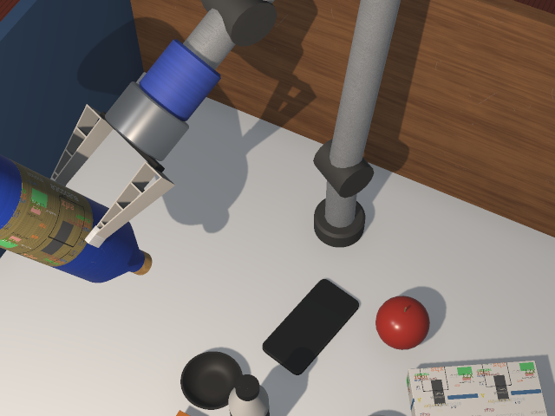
(1) Which one is closer to the lens, the bottle near column 62, row 228 or the bowl near column 210, row 380, in this image?
Solution: the bottle
(2) Along the viewing direction, how far away is the phone near column 310, row 327?
Solution: 4.6 ft
(3) Is point column 524, row 391 more in the foreground than point column 173, row 160?
Solution: yep
(4) Estimate how far from the lens point column 88, row 290 is.
Solution: 4.8 ft
(5) How far into the scene is point column 197, row 266, counting from the camera?
Solution: 4.8 ft
(6) Point column 402, row 321 — depth?
Solution: 4.4 ft
(7) point column 497, row 378 further than 2 ft from cam
Solution: yep
(8) At what distance from the camera does point column 346, row 314 appear?
Solution: 4.7 ft
